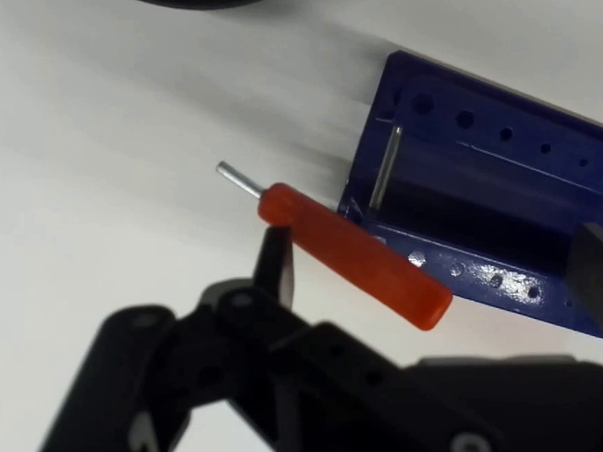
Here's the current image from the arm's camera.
### How much distance separates the camera from the handle at 354,256? Tell me briefly.
About 18.2 centimeters from the camera.

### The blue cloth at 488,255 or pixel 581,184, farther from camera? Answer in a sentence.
I can't find the blue cloth in this picture.

### At which pixel can you see a rack, and how far away, in centimeters?
504,187, 31.5 centimeters

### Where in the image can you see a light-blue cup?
The camera can't see the light-blue cup from here.

